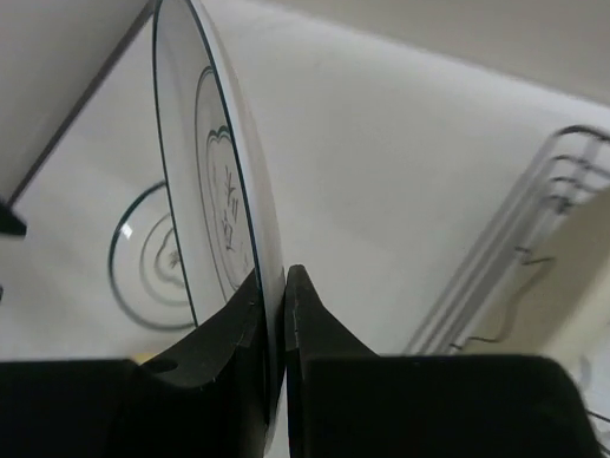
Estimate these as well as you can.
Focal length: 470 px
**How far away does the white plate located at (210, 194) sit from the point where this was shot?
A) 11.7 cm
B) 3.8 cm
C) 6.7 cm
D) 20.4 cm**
D) 20.4 cm

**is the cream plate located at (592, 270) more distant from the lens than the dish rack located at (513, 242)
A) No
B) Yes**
A) No

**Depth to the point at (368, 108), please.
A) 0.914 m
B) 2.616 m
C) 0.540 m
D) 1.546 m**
C) 0.540 m

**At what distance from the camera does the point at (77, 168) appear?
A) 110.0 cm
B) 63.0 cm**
B) 63.0 cm

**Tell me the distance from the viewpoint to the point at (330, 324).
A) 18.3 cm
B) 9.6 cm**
B) 9.6 cm

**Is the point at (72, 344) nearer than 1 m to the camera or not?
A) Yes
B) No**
A) Yes

